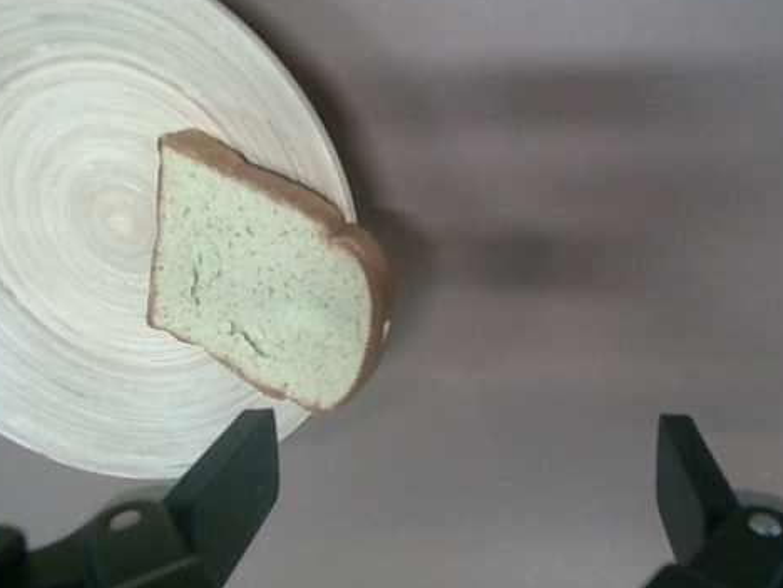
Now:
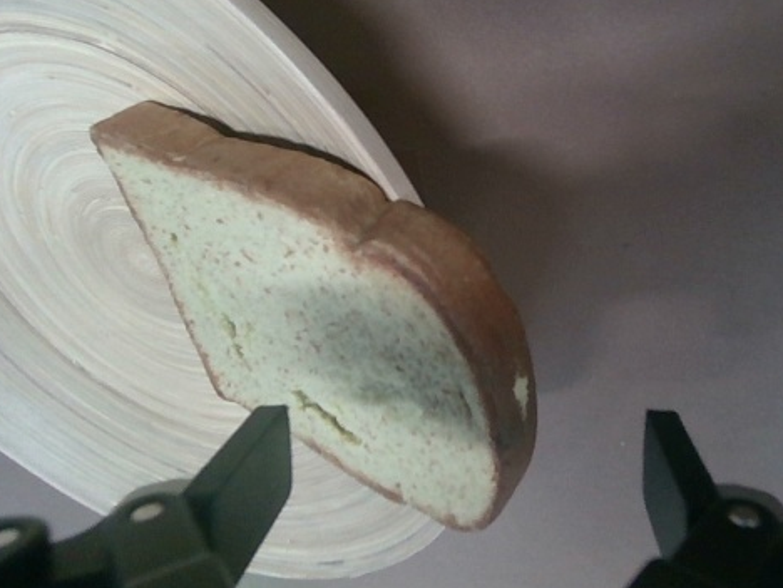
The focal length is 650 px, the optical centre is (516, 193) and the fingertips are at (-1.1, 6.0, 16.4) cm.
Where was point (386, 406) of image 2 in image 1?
[303, 329]
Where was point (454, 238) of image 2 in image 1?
[377, 245]
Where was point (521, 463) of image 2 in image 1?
[375, 368]
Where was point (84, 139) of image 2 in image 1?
[126, 135]
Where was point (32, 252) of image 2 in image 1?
[22, 195]
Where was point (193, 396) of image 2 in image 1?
[104, 329]
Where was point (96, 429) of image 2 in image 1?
out of view
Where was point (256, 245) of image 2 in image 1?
[261, 226]
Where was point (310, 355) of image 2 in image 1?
[262, 295]
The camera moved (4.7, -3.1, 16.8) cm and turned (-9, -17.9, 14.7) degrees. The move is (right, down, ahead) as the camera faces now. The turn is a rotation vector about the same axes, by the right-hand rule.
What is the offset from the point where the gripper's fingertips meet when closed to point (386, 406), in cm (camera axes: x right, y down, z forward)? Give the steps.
In image 1: (303, 329)
Lens distortion: small
With the camera's turn undone = (303, 329) rotated by (9, 17.9, -14.7) degrees = (539, 243)
Shift in y = 243 − 406 = -163 px
Pixels from centre = 243 − 193 = 50 px
Depth = (focal length × move down − pixels from centre × move ahead) / shift = (650 × (-3.1) − 50 × 16.8) / (-163) = (-2015 − 840) / (-163) = -2855 / (-163) = 17.5 cm
Right of the camera = (x − centre x) × depth / focal length = (386 − 516) × 17.5 / 650 = -3.5 cm
Down from the camera = (y − centre y) × depth / focal length = (406 − 193) × 17.5 / 650 = 5.7 cm
Offset = (right, down, depth) − fingertips = (-3.5, 5.7, 17.5) − (-1.1, 6.0, 16.4) = (-2.4, -0.3, 1.1) cm
Between the fingers? maybe
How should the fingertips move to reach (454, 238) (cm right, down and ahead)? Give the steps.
In image 1: (377, 245)
Lens distortion: small
With the camera's turn undone = (377, 245) rotated by (9, 17.9, -14.7) degrees = (585, 150)
Shift in x = 585 − 454 = 131 px
Pixels from centre = 585 − 516 = 69 px
Depth = (focal length × move right − pixels from centre × move ahead) / shift = (650 × 4.7 − 69 × 16.8) / 131 = (3055 − 1159.2) / 131 = 1895.8 / 131 = 14.5 cm
Right of the camera = (x − centre x) × depth / focal length = (454 − 516) × 14.5 / 650 = -1.4 cm
Down from the camera = (y − centre y) × depth / focal length = (238 − 193) × 14.5 / 650 = 1.0 cm
Offset = (right, down, depth) − fingertips = (-1.4, 1.0, 14.5) − (-1.1, 6.0, 16.4) = (-0.3, -5.0, -1.9) cm
Between the fingers? no
